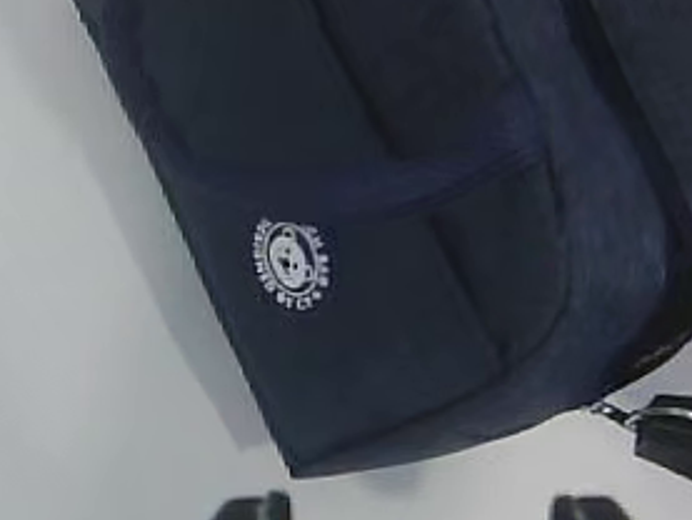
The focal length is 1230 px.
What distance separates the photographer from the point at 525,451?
0.514 metres

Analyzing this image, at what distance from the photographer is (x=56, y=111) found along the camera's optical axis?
47.6 cm

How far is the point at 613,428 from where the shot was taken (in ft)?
1.746

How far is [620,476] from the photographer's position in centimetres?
52.8

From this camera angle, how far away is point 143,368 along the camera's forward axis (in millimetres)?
464

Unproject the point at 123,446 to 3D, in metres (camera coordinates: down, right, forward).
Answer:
(0.068, -0.081, 0.454)

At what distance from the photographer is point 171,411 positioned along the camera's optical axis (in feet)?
1.520

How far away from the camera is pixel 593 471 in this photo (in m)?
0.523

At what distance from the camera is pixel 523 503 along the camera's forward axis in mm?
508

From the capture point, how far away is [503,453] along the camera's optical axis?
1.672ft
